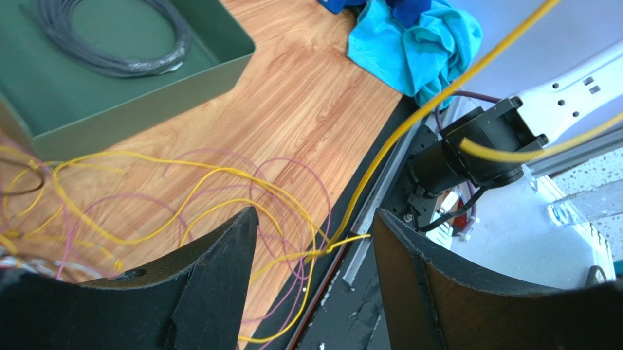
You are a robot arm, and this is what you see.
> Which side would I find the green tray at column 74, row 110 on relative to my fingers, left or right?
Left
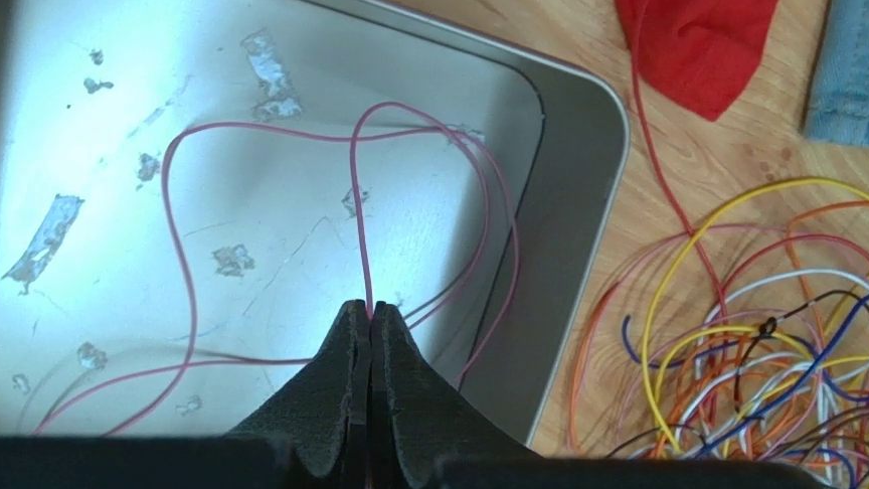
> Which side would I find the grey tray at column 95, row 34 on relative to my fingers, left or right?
Left
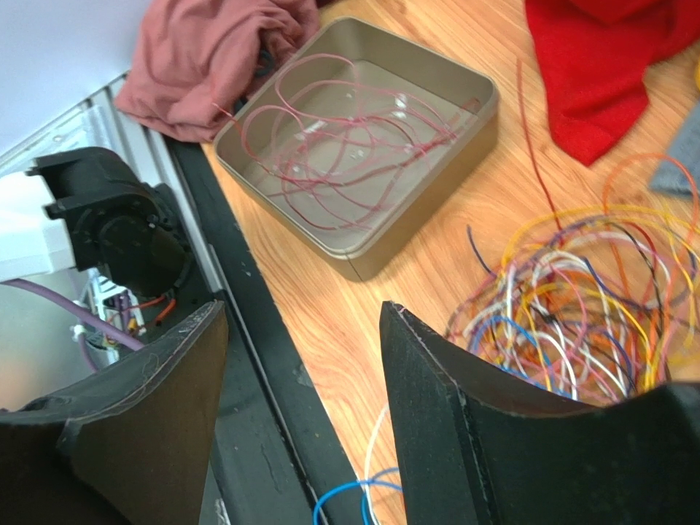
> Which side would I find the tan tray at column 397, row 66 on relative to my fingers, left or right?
Right
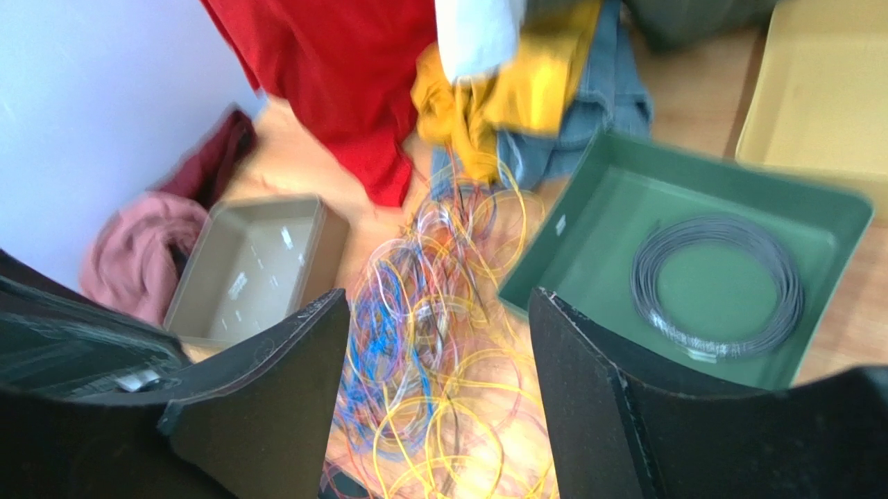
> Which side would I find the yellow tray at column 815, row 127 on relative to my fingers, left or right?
Right
